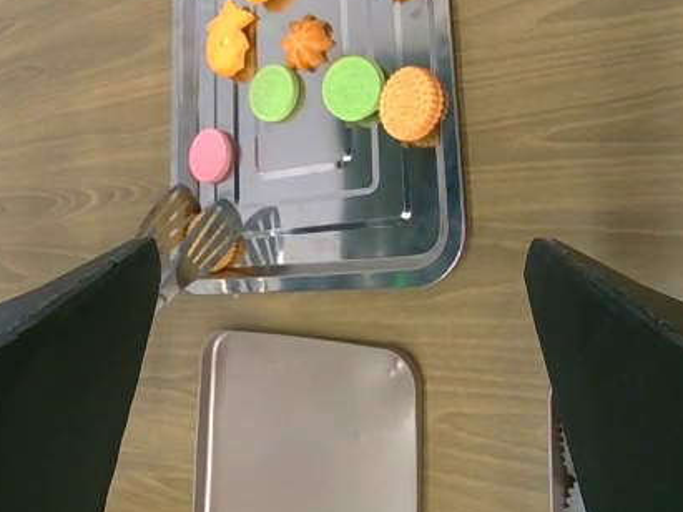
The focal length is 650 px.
- If this photo were mirrored left-to-right, would the pink cookie near 213,148 then appear to the right of the dotted orange cookie near 412,103?
- Yes.
- To drag the pink cookie near 213,148 toward the centre of the photo, which way should it be pulled, right or left?
- Right.
- If a tag for the gripper must sit beside it facing the dotted orange cookie near 412,103, should it go on the gripper's left or right side?
- Right.
